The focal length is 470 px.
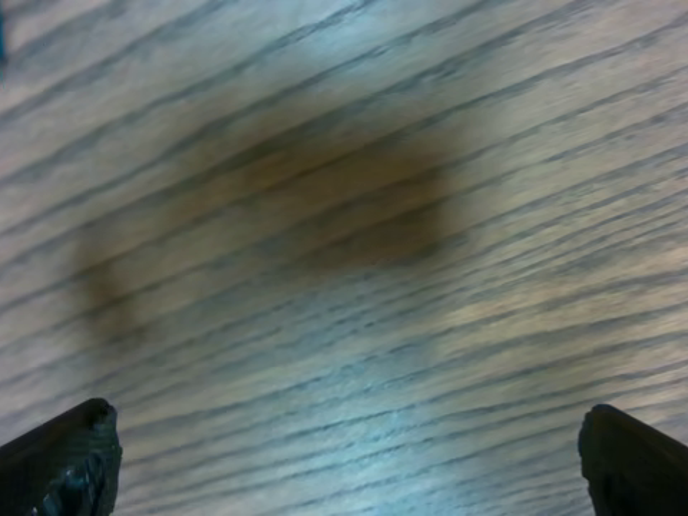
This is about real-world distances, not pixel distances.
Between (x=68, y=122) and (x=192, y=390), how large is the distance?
69 mm

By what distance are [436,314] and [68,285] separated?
89mm

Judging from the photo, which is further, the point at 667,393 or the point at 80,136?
the point at 667,393

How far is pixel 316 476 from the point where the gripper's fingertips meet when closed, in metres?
0.044

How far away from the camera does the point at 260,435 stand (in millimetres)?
125

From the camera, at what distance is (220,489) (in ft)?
0.424

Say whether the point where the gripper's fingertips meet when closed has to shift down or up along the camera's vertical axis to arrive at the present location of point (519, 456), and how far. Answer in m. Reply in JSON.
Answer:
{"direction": "down", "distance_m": 0.022}

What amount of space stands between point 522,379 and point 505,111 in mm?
69

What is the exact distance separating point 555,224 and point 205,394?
98 mm

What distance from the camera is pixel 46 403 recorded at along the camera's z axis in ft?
0.395

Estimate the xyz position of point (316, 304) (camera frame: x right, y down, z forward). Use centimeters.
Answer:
(-0.7, 1.1, 11.5)

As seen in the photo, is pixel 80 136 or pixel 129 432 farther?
pixel 129 432

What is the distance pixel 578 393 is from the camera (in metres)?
0.124

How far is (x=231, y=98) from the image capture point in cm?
10.1

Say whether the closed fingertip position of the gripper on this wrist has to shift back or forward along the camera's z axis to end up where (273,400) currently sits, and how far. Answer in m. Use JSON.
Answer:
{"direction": "forward", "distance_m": 0.027}

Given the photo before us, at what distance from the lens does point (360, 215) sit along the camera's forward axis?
0.358ft

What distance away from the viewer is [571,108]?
0.103 m

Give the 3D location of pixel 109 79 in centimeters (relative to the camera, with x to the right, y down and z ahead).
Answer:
(-5.0, -3.8, 10.0)

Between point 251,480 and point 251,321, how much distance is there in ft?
0.156

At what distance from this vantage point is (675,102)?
104 millimetres

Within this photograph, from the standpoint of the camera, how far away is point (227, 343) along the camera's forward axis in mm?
117

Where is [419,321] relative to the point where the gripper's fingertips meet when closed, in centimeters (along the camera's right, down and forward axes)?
(1.6, -1.8, 2.2)

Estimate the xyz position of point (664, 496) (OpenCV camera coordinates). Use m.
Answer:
(0.050, 0.037, 0.070)

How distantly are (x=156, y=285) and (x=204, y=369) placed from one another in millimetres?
24

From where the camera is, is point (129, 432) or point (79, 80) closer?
point (79, 80)
